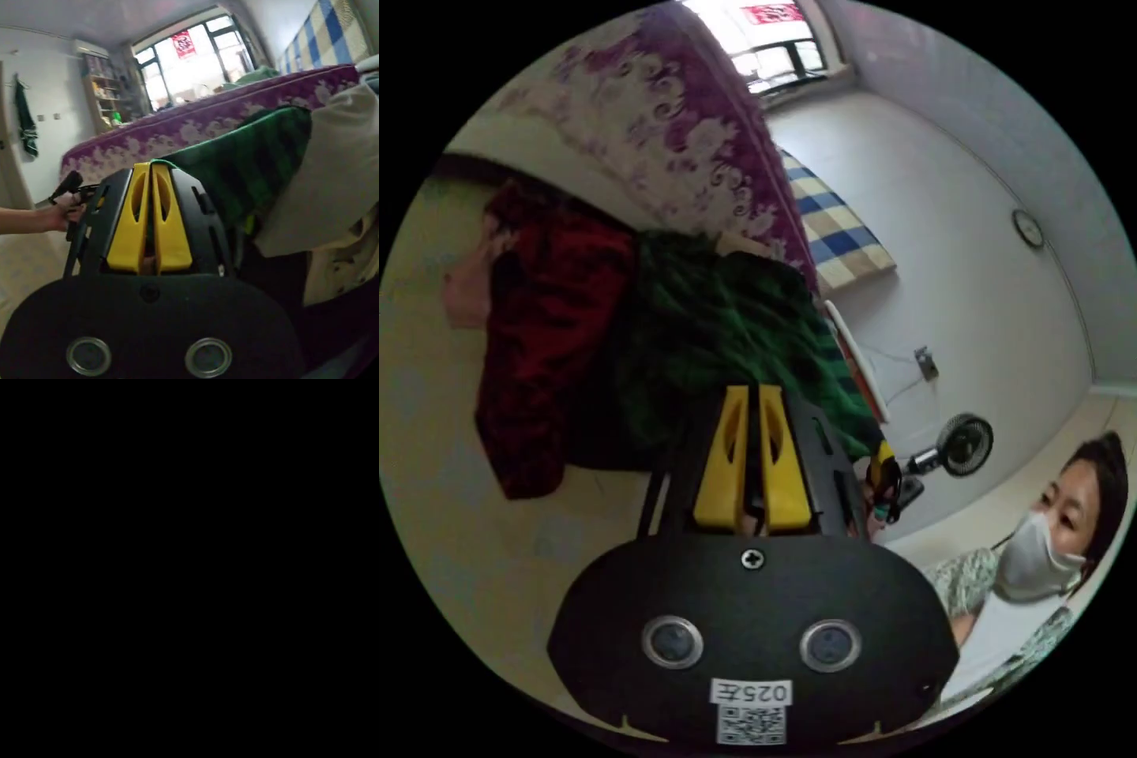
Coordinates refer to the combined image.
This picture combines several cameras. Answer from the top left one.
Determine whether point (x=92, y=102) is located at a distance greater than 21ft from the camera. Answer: No.
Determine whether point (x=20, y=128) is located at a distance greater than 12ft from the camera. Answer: No.
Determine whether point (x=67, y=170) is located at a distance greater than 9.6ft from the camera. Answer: No.
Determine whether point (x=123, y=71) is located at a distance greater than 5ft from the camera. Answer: Yes.
